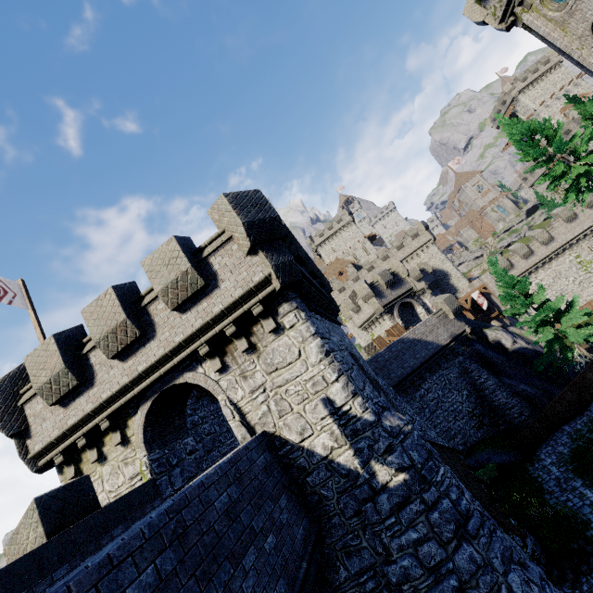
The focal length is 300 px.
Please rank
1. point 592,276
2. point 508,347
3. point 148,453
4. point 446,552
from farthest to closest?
1. point 592,276
2. point 508,347
3. point 148,453
4. point 446,552

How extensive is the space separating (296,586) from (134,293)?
8.78 meters

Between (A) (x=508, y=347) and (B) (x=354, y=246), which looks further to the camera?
(B) (x=354, y=246)

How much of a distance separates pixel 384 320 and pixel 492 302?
23.0m

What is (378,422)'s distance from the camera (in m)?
7.58

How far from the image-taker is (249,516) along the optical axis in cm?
557

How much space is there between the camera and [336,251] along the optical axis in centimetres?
6569

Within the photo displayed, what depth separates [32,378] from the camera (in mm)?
9242

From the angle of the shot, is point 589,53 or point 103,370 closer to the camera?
point 103,370

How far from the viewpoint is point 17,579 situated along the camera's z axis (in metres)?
5.19

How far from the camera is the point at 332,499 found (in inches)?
294

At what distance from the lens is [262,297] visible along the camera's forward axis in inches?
329

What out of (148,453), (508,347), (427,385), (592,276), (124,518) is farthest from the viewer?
(592,276)

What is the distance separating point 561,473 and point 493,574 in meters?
14.8

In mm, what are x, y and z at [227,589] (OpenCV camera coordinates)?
(-997, 4234, 4281)

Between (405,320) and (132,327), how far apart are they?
101 ft

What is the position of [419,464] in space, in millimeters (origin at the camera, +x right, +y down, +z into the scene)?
(2952, 4043, 7129)

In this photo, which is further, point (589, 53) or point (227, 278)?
point (589, 53)

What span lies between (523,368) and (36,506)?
29950mm

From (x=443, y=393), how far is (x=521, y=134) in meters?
22.1

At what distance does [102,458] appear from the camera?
9328 mm

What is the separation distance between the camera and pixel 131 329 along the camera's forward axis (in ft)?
28.8

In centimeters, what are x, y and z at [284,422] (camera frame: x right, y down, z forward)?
(-31, 341, 806)
